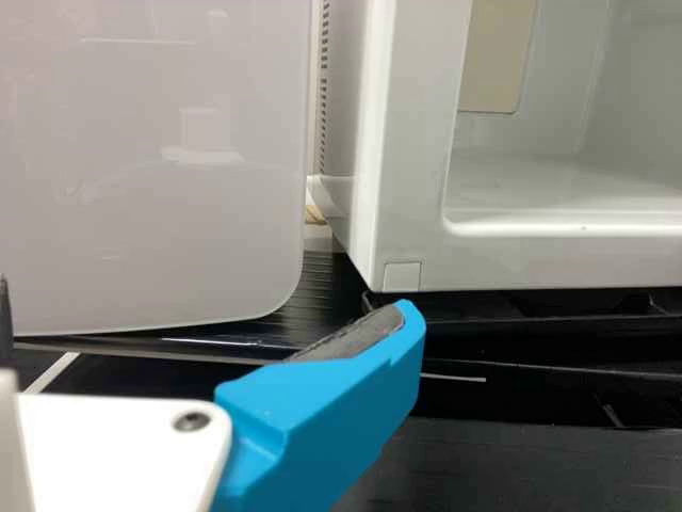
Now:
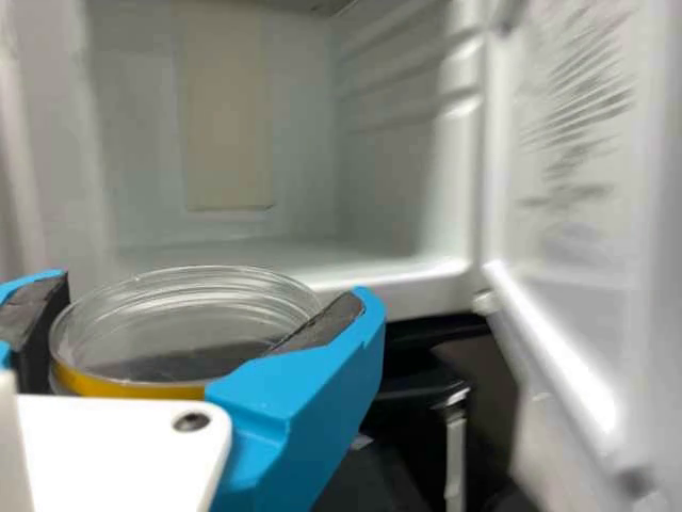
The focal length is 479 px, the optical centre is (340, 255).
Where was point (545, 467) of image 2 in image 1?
out of view
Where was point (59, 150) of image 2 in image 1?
[422, 26]
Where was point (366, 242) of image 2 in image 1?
[639, 171]
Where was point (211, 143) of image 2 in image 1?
hidden
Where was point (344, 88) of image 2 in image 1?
out of view
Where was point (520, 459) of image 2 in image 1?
out of view
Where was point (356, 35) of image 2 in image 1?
out of view
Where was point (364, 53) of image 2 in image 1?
out of view
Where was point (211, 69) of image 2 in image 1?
out of view
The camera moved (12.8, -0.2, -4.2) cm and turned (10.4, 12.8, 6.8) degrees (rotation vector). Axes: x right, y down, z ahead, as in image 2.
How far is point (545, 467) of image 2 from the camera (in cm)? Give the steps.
Same point in image 1: out of view, so can't triangulate
Depth by eye ~ 36.9 cm
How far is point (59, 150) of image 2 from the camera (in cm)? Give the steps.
Same point in image 1: (422, 26)
Lens distortion: small
With the camera's turn undone = (422, 26) rotated by (-10.4, -12.8, -6.8) degrees = (292, 125)
Parallax in x = 292 - 59 = 233 px
Pixels from centre = 292 - 340 = -48 px
Depth = (focal length * move right - pixels from centre * move ahead) / parallax = (479 * 12.8 - (-48) * (-4.2)) / 233 = (6131.2 - 201.6) / 233 = 5929.6 / 233 = 25.4 cm
